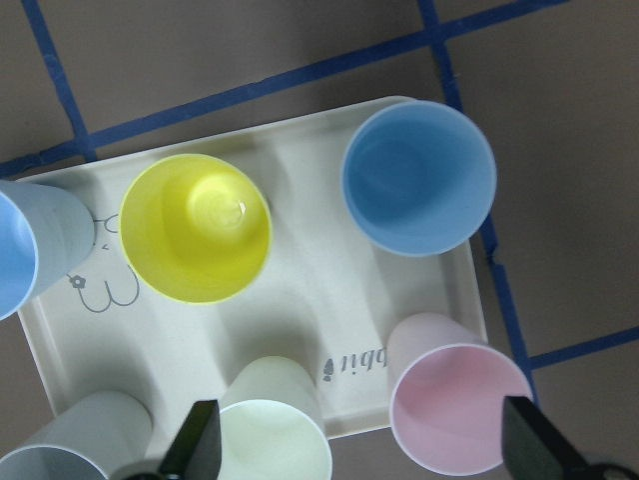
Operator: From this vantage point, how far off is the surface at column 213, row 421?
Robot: about 13.7 cm
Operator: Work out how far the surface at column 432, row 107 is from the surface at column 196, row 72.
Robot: about 15.8 cm
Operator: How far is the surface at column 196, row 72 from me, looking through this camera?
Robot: about 29.4 cm
